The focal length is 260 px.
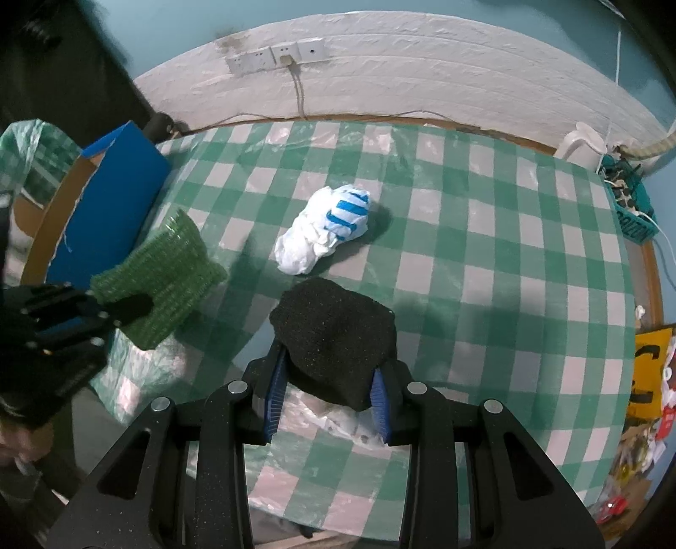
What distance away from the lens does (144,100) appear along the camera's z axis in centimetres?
74.2

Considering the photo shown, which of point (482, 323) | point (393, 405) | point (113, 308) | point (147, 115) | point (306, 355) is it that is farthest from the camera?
point (147, 115)

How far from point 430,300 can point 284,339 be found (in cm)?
15.0

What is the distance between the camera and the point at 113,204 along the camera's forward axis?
24.4cm

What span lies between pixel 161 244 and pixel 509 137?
98.5 cm

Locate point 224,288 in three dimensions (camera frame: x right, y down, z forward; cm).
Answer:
(-10.0, 1.4, 24.0)

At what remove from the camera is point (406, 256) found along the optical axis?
22.6cm

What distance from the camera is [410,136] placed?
24.7 cm

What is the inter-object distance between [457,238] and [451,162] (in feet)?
0.29

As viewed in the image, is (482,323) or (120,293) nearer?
(120,293)

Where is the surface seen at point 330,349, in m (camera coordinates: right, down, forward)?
(0.001, 0.029, 0.098)

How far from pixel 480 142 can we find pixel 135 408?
1.548 feet

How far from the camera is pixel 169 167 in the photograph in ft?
1.08

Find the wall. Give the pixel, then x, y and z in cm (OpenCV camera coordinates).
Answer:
(423, 72), at (27.8, -58.1, 54.9)

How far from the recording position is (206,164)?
0.29 metres

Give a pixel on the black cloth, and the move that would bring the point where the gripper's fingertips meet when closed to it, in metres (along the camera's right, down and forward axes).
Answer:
(338, 338), offset (0.003, -0.011, -0.029)

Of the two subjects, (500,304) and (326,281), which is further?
(500,304)

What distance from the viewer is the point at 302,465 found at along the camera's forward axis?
0.16m

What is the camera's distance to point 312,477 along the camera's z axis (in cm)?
15.4
